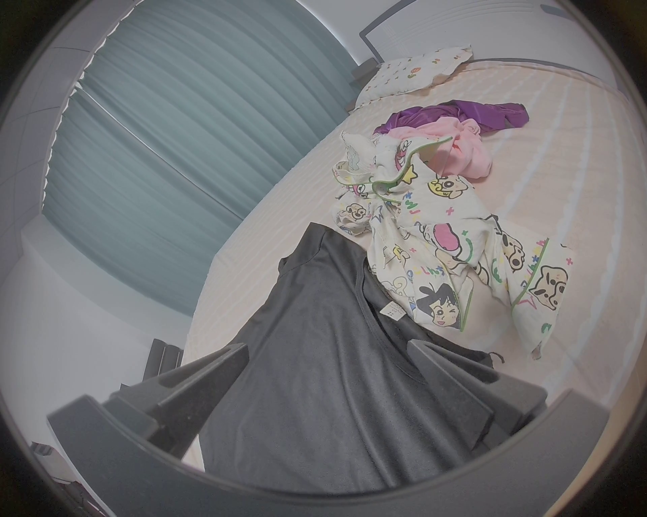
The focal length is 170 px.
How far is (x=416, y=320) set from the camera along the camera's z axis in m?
0.16

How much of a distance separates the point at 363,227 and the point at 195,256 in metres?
1.95

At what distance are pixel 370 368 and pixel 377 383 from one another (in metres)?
0.02

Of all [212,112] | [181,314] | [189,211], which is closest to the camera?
[212,112]

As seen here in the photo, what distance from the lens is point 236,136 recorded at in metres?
1.11

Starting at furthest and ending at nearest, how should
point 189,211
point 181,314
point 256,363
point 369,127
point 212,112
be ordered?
point 181,314 > point 189,211 > point 212,112 > point 369,127 > point 256,363

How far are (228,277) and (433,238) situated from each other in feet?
2.43

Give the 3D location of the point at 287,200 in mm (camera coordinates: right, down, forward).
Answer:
(-144, -238, 692)

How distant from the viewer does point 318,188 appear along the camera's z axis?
54.0cm

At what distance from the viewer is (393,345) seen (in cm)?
16.3

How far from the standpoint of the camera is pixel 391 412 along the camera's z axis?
0.415ft

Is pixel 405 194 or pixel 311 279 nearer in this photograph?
pixel 405 194

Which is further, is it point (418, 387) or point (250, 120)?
point (250, 120)

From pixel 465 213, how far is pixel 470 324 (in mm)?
108

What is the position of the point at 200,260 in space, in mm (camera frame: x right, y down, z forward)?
(-1321, 19, 1645)

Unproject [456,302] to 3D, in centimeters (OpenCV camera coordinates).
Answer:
(12.1, 4.0, 13.2)

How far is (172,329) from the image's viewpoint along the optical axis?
170.2 cm

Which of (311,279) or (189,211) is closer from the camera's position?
(311,279)

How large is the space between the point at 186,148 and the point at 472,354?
1805 mm

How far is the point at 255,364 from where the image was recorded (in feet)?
0.93

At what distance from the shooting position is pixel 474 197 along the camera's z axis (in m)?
0.12

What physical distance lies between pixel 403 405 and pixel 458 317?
0.10m

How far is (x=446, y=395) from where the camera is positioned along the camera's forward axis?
50 millimetres
